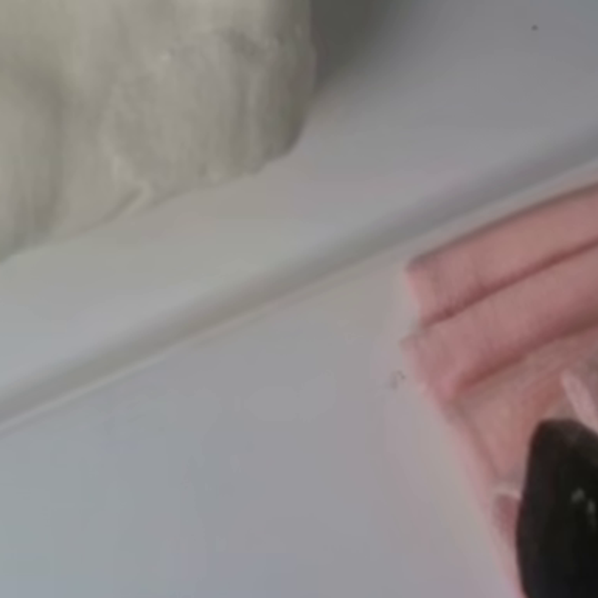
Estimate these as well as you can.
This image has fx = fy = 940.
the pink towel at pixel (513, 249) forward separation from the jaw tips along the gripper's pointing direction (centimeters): 10.8
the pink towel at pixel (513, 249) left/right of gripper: right
